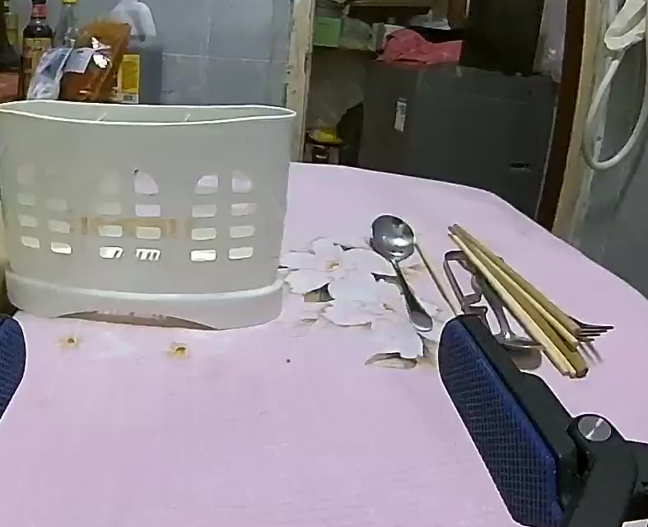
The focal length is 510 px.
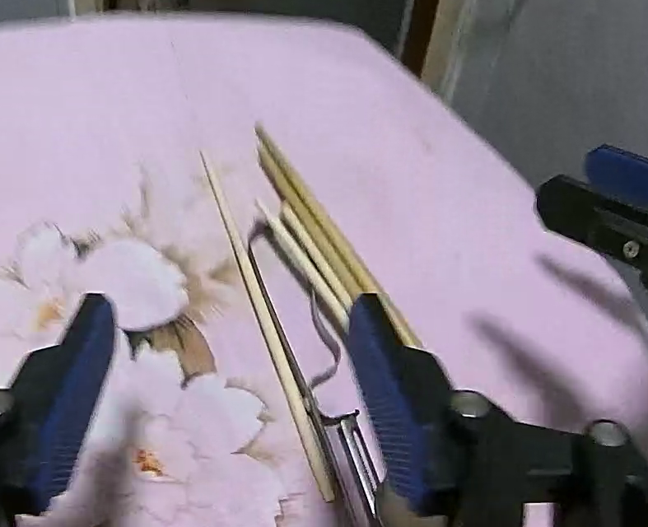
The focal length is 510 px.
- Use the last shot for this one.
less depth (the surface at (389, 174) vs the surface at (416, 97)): The surface at (389, 174)
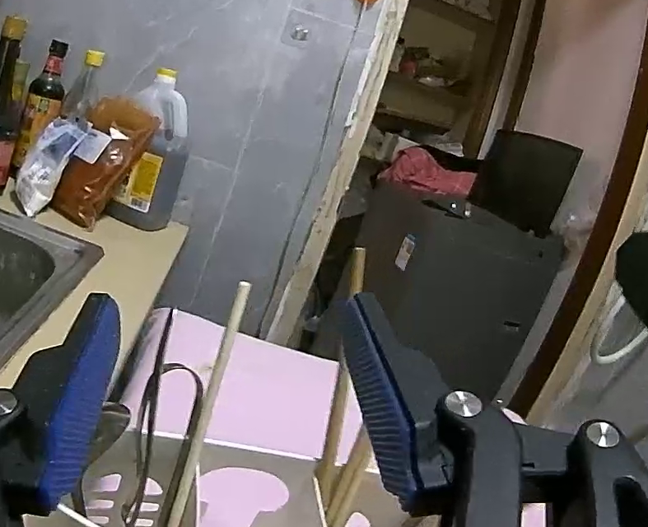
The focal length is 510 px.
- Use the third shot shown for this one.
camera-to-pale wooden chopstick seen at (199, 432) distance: 0.199m
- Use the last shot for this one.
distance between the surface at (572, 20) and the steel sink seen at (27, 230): 1.919m
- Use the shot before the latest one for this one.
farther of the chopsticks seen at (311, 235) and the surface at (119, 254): The chopsticks seen at (311, 235)
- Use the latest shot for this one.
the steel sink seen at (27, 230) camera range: 0.581m
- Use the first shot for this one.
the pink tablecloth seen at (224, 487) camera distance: 0.192m
